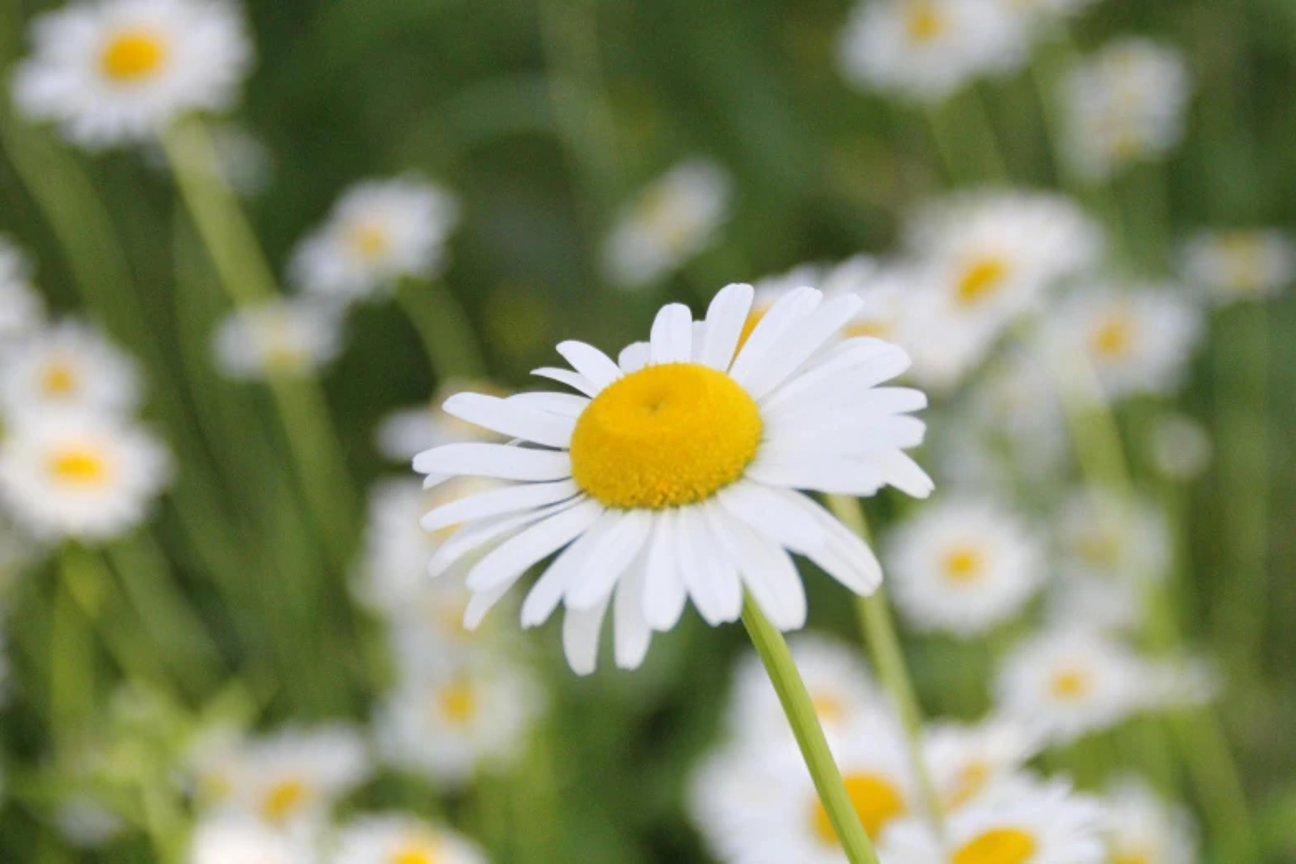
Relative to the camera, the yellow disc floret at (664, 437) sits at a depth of 17.5 cm.
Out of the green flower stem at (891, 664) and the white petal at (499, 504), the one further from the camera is the green flower stem.
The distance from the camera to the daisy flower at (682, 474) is 17.7 cm.
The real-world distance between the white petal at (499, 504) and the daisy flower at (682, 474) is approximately 1.6 cm.
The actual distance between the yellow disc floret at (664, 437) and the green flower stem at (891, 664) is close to 5.7 cm.
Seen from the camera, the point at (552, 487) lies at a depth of 18.4 cm.
